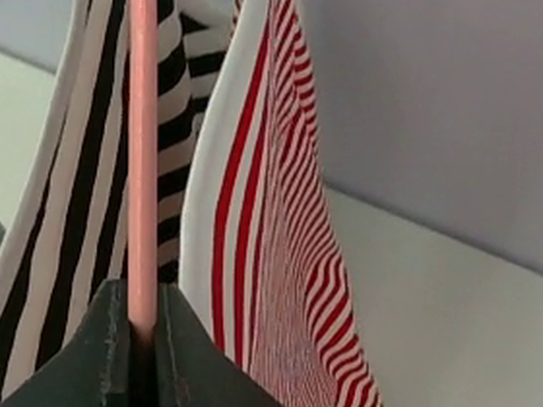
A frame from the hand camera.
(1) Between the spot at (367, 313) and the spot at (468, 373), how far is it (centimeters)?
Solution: 8.0 centimeters
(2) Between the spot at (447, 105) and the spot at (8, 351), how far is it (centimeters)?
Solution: 33.7 centimeters
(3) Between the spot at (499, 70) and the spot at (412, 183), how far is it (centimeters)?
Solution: 15.3 centimeters
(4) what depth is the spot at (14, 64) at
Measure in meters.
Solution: 0.759 meters
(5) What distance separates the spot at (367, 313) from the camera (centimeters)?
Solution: 57.9 centimeters
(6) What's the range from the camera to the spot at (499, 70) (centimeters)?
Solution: 43.4 centimeters
